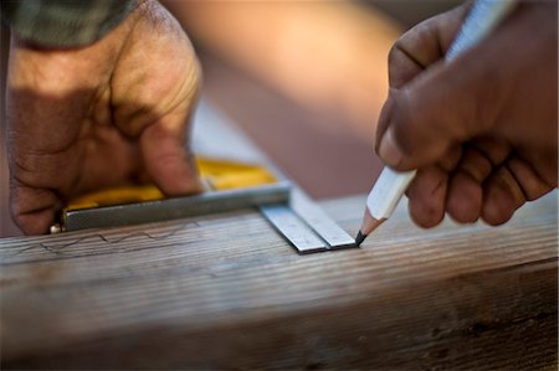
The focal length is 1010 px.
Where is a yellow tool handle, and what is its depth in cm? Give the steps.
Position in the image: (209, 175)
Endpoints: (65, 207), (271, 173)
Size in pixels = sqrt((271 - 65)^2 + (207 - 173)^2) = 209 px
Physical size: about 10.2 cm
Depth = focal length * physical size / size in pixels = 1010 * 10.2 / 209 = 49.3 cm
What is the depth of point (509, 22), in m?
0.355
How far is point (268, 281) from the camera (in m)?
0.377
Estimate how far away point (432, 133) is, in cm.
36.6
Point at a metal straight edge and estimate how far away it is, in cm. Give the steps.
Position in the image: (175, 206)
Endpoints: (63, 223), (290, 191)
Size in pixels = sqrt((290 - 63)^2 + (223 - 191)^2) = 229 px
Physical size: about 10.1 cm
Depth = focal length * physical size / size in pixels = 1010 * 10.1 / 229 = 44.5 cm
